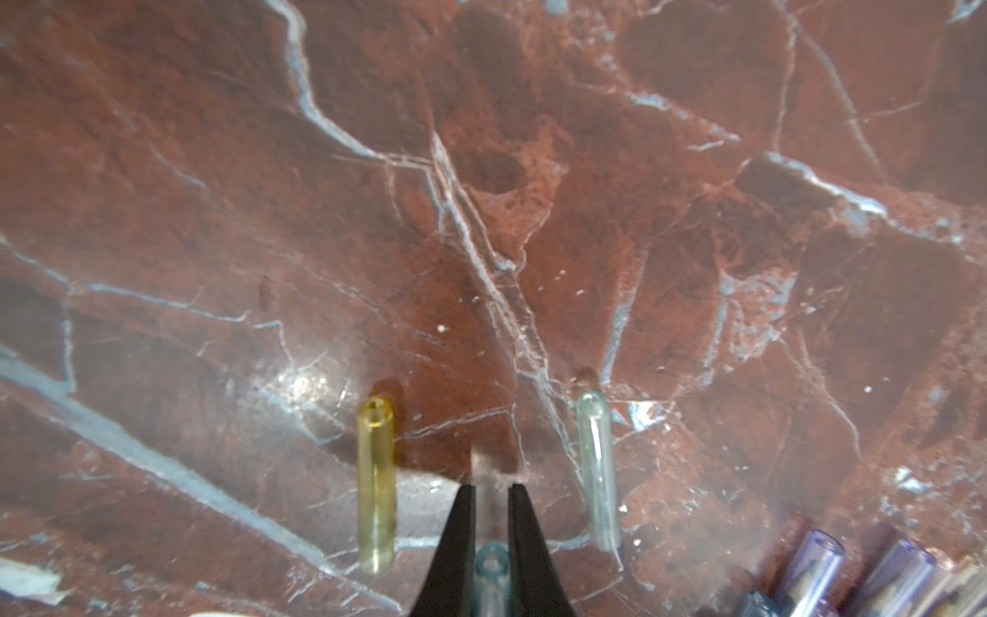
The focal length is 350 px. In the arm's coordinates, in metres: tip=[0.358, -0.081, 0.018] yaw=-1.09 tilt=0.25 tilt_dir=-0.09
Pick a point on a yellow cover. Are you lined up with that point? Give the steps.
Yellow cover: pixel (377, 486)
Spot straight below the gripper: (487, 480)
Gap right in the image ≈ -0.031 m
Gap up in the image ≈ 0.006 m
Image right, in the arm's axes = (cos(yaw), sin(yaw)) = (cos(-1.09), sin(-1.09)) = (0.462, -0.887)
Image up, in the arm's axes = (-sin(yaw), cos(yaw)) = (0.887, 0.462)
Move = gap right × image right + gap up × image up = -0.031 × (0.462, -0.887) + 0.006 × (0.887, 0.462) = (-0.009, 0.030) m
Goal = tip + move = (0.358, -0.081) + (-0.009, 0.030) = (0.349, -0.051) m
Distance to move = √((-0.009)² + 0.030²) = 0.031 m
Lined up (within 0.02 m)? 0.031 ≥ 0.02, so no
